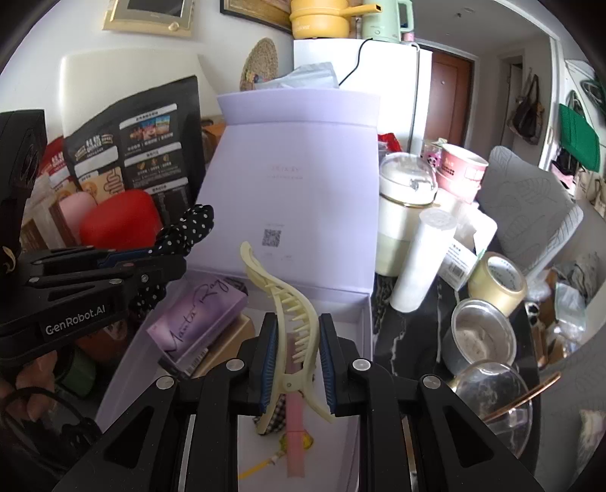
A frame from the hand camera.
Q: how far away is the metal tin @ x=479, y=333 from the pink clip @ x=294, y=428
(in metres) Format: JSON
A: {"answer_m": 0.249}
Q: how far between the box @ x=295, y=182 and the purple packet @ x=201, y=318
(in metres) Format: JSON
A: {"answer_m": 0.180}
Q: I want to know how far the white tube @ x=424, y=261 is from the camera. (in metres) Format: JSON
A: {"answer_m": 0.222}
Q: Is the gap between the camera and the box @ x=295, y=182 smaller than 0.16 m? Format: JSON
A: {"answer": false}
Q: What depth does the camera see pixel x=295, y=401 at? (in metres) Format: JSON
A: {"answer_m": 0.161}
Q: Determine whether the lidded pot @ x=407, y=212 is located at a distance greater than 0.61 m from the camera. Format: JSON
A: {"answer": false}
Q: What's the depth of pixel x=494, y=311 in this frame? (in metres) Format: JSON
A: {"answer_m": 0.201}
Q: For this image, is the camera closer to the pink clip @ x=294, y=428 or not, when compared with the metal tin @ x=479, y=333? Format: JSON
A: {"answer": true}
